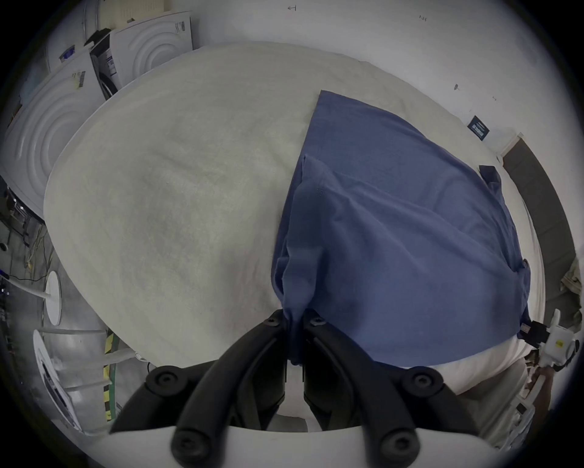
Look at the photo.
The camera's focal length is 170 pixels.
Taking depth into account, what's the distance between the spot at pixel <423, 110> and the spot at pixel <329, 193>? No need to be exact. Reply in plain English.
I get 52 cm.

Is the spot at pixel <200, 328> less than 15 cm away from where the picture was taken?
yes

Could you tell me how far apart the spot at pixel <411, 236> and the spot at pixel <200, 328> really are? No need to be exact. Reply in plain English.
Roughly 20 cm in a straight line.

How much distance lies between the spot at pixel <268, 236> and the spot at pixel <422, 295>, point to point? No need to be exact. Reply in plain English.
Close to 16 cm.

How far does the spot at pixel <268, 236> lie from the point of view of this shot? No need to be exact. Reply in plain English.
It's roughly 13 cm from the lens.

